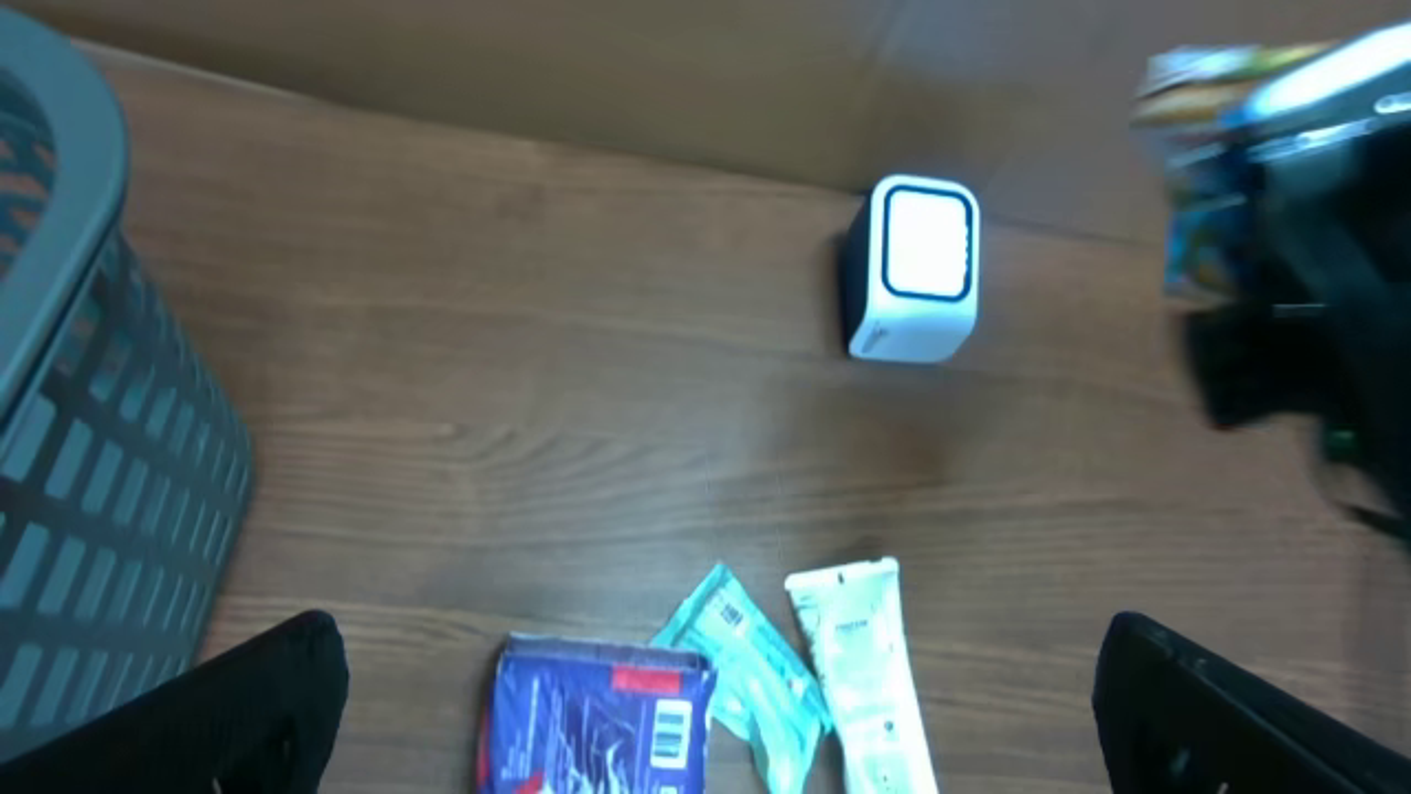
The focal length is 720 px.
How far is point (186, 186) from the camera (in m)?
0.52
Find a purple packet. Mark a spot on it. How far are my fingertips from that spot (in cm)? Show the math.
Where the fingertips would meet: pixel (701, 652), depth ≈ 9.5 cm
Purple packet: pixel (600, 720), depth ≈ 37.9 cm
Ahead = object depth - fingertip depth = 37.9 - 9.5 = 28.4 cm
Right of the fingertips ≈ -5.7 cm
Down from the fingertips ≈ 13.7 cm
Total distance = sqrt(ahead^2 + right^2 + down^2) = sqrt(28.4^2 + (-5.7)^2 + 13.7^2) = 32.0 cm
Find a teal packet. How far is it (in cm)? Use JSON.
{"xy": [766, 704], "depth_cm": 43.4}
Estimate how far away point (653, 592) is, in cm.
47.4
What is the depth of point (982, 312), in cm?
61.9
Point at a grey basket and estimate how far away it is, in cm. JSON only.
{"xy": [124, 437], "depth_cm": 27.8}
